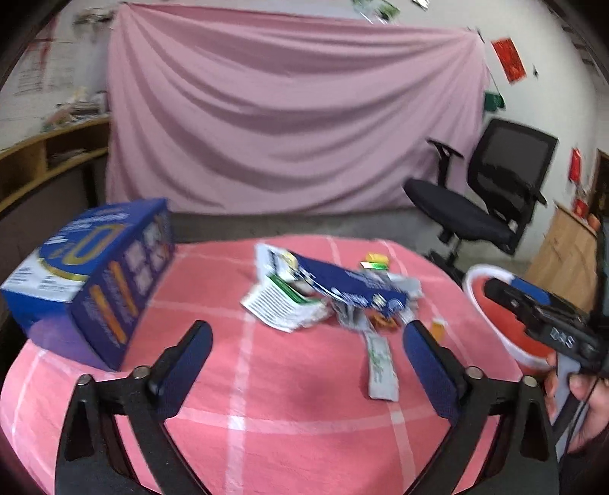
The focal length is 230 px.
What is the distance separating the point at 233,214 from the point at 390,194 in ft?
2.408

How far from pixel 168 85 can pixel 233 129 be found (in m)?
0.368

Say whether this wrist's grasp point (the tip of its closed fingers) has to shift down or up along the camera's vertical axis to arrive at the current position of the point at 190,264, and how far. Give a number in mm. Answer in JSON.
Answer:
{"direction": "up", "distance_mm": 26}

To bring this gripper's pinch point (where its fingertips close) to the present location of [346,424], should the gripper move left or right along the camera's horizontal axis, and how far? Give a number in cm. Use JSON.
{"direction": "right", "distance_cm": 2.7}

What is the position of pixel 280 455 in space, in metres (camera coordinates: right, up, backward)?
(-0.015, -0.119, -0.101)

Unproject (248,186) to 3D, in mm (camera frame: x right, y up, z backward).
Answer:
(-243, 304, -949)

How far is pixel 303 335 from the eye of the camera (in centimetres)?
18.9

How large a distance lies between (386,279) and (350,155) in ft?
2.772

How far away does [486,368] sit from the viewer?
6.39 inches

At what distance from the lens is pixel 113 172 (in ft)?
2.270

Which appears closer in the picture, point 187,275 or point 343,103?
point 187,275

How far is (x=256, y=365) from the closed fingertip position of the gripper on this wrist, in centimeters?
6.1

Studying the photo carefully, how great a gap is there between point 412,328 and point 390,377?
79mm

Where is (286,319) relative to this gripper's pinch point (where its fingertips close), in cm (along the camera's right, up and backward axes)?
(-1.6, -1.9, -6.4)

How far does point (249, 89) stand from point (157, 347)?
3.067ft

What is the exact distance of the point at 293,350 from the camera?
173 mm

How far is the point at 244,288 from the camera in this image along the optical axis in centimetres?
23.1

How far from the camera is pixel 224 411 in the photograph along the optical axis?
0.122 meters

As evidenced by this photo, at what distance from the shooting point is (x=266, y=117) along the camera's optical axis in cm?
80.0

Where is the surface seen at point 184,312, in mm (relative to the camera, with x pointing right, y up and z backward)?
(-111, -50, -189)

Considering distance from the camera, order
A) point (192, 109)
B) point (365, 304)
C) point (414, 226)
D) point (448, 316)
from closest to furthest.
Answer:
point (365, 304), point (448, 316), point (192, 109), point (414, 226)

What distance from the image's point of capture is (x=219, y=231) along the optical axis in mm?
1133

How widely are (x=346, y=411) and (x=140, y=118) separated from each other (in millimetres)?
1116

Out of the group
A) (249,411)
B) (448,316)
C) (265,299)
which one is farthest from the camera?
(448,316)

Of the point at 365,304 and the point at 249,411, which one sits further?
the point at 365,304

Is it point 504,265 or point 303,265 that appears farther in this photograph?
point 504,265

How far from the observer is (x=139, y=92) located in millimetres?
595
